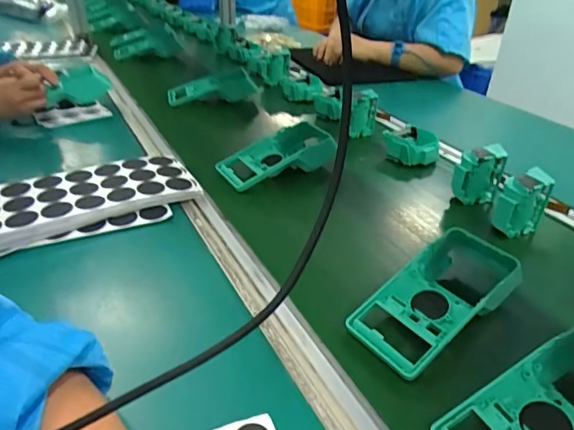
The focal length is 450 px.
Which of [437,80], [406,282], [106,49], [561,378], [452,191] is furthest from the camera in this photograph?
[106,49]

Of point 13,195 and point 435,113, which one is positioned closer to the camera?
point 13,195

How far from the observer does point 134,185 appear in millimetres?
590

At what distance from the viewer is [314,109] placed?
3.071ft

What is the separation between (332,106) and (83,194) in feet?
1.65

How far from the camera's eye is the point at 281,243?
0.66 m

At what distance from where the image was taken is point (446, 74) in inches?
45.65

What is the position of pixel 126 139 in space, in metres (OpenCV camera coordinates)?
(-0.287, -0.135, 0.798)

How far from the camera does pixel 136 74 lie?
1214 mm

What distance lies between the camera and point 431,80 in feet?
3.82

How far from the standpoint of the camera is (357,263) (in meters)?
0.60

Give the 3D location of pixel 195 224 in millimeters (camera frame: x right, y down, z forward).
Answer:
(-116, 12, 570)

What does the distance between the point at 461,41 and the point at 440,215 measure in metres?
0.67

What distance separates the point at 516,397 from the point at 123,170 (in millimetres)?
528

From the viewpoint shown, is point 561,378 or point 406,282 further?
point 406,282

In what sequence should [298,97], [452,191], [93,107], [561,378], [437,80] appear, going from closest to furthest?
1. [561,378]
2. [452,191]
3. [93,107]
4. [298,97]
5. [437,80]

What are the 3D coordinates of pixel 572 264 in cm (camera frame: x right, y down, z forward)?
(34.5, 6.0, 54.0)

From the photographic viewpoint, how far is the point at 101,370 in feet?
1.03

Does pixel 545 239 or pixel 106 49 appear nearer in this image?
pixel 545 239

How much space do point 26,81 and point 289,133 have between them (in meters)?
0.45

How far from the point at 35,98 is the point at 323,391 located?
684 millimetres

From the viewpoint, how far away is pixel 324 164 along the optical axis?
0.74 meters

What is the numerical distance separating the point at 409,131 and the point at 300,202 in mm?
273
